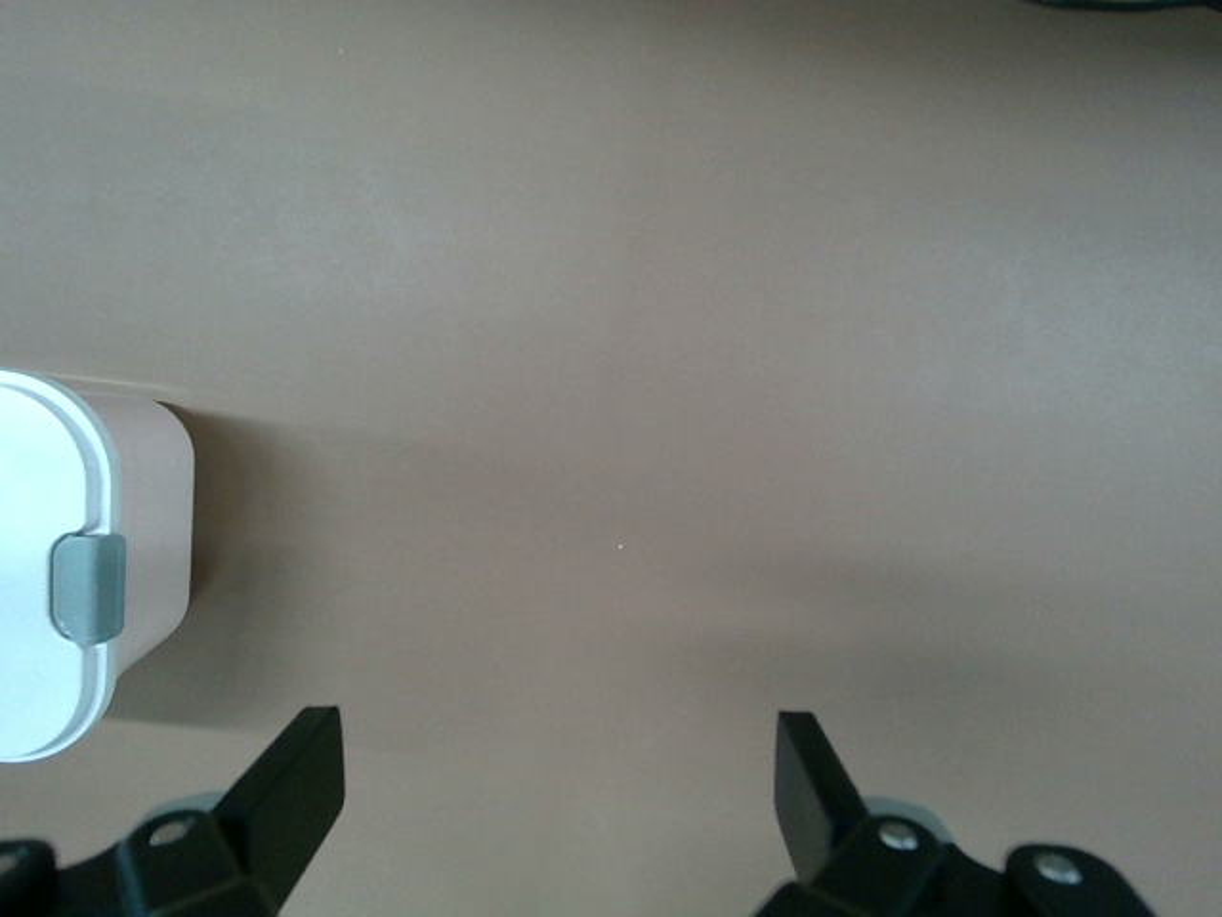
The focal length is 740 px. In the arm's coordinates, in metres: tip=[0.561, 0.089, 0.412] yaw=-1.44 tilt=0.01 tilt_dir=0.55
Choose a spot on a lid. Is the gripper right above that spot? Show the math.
Lid: pixel (62, 545)
Where the gripper would land: (600, 483)
Gap right in the picture ≈ -0.306 m
Gap up in the picture ≈ -0.011 m
Picture right, in the arm's axes = (cos(yaw), sin(yaw)) = (cos(-1.44), sin(-1.44)) = (0.130, -0.991)
Picture up, in the arm's axes = (-sin(yaw), cos(yaw)) = (0.991, 0.130)
Move = gap right × picture right + gap up × picture up = -0.306 × (0.130, -0.991) + (-0.011) × (0.991, 0.130) = (-0.051, 0.302) m
New position = tip + move = (0.561, 0.089) + (-0.051, 0.302) = (0.510, 0.391) m
Distance to move = √((-0.051)² + 0.302²) = 0.306 m
Lined up (within 0.02 m)? 0.306 ≥ 0.02, so no
